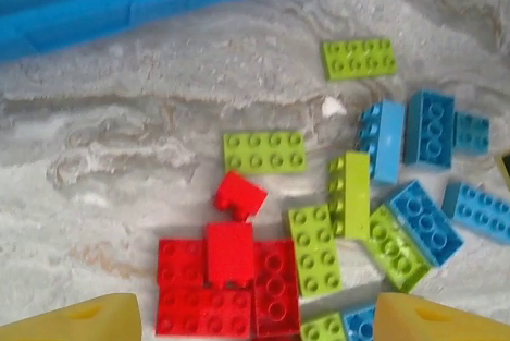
### remaining end effector advance to the red studded plastic brick seen at (x=188, y=311)? Report lengths in m.
That'd be 0.143 m.

### After a 0.1 m push forward along its pointing axis, is the end effector still shy of the lime green brick seen at (x=324, y=338)? Write 1 for yes and 0 for no.
1

### from the fingertips, is the lime green lego seen at (x=251, y=153) under 0.1 m away
Write 1 for yes and 0 for no.
0

### What lateral offset separates the red studded plastic brick seen at (x=188, y=311) from the gripper's fingertips? Report lengths in m.
I'd say 0.045 m to the left.

### is the gripper right of the lime green brick seen at (x=324, y=338)
Write 1 for yes and 0 for no.
0

